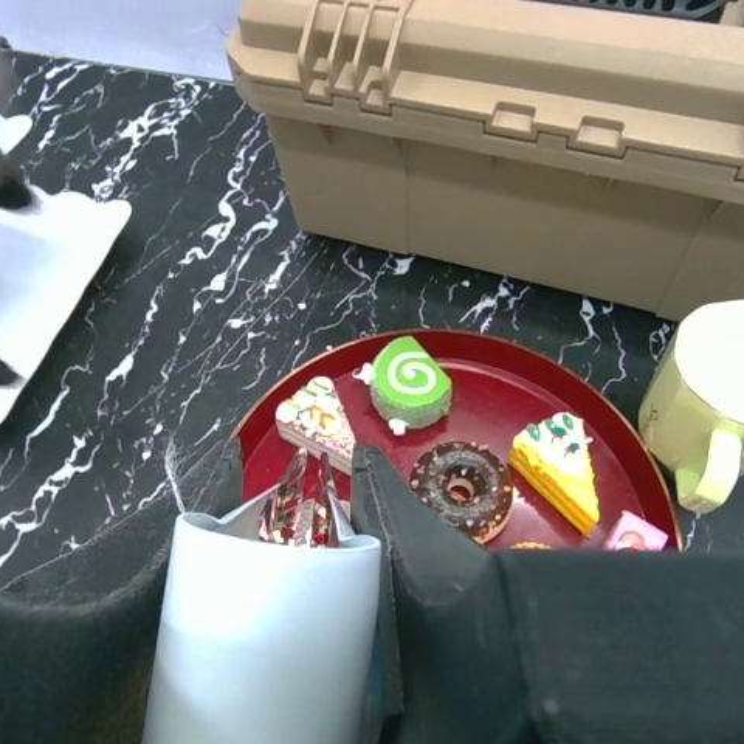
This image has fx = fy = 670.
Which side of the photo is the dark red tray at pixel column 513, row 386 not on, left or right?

left

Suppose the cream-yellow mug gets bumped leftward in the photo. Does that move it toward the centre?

yes

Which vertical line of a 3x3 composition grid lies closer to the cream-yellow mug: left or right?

right

